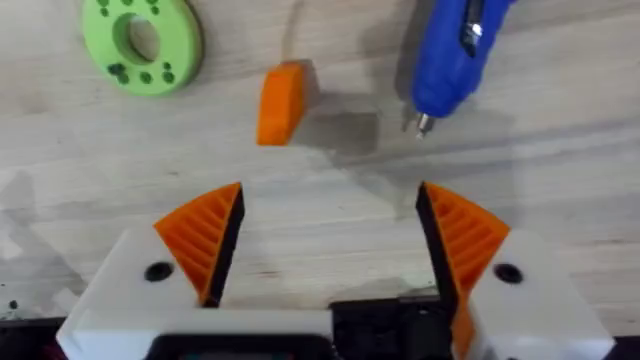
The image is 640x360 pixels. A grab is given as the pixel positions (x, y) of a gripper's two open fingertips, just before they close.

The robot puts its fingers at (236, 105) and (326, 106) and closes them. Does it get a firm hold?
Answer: Yes

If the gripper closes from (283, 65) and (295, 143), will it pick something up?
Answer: Yes

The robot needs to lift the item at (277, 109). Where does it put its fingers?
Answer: [[250, 104], [311, 104]]

